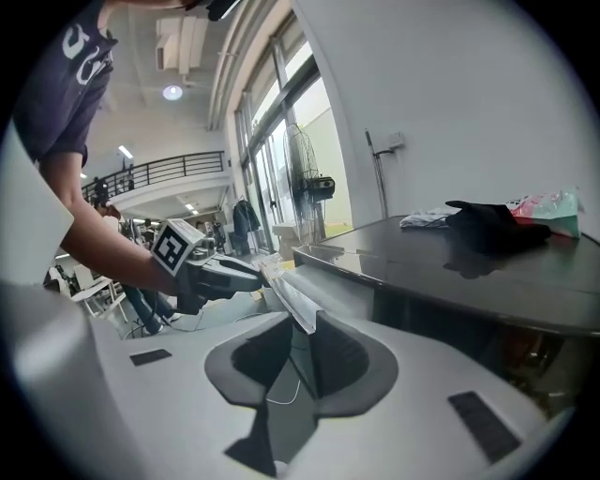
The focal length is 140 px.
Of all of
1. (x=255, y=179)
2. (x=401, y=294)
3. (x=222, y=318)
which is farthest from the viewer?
(x=255, y=179)

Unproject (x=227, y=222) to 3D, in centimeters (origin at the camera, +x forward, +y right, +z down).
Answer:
(462.1, -265.8, -67.1)

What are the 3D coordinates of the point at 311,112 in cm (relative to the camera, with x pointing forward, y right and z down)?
(134.6, 10.5, -155.5)

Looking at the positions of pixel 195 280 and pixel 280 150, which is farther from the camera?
pixel 280 150

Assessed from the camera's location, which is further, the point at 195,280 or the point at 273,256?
the point at 273,256

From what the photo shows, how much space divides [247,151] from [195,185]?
2328mm

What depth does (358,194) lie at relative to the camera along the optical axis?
0.880 m

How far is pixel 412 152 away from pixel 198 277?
968 millimetres

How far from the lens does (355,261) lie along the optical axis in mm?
161

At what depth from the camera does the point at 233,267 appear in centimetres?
25.8

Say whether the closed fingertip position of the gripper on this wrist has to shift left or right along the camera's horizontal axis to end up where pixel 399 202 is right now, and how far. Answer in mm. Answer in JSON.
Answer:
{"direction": "right", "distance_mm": 550}

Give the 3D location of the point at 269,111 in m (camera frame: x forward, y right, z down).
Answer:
(1.789, -0.543, -2.126)

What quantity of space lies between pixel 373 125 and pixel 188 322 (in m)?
2.581

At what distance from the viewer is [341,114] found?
77.3cm

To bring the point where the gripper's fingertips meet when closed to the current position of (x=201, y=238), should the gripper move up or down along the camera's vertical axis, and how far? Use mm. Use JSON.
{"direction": "up", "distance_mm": 59}

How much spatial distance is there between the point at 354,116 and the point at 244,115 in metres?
3.764

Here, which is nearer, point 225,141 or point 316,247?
point 316,247

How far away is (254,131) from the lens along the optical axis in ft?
7.624

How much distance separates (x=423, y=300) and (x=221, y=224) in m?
5.354

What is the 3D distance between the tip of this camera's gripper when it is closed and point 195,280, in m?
0.190

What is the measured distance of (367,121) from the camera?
670 mm

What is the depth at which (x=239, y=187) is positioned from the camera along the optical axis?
3.662 metres

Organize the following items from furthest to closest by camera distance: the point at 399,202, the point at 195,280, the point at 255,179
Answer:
the point at 255,179, the point at 399,202, the point at 195,280

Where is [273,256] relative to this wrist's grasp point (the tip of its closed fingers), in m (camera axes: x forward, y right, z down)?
(1.592, -0.354, 0.126)

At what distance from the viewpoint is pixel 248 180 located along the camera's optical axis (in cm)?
354.2

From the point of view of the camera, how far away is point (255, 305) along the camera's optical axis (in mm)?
1606

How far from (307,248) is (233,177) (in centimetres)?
424.3
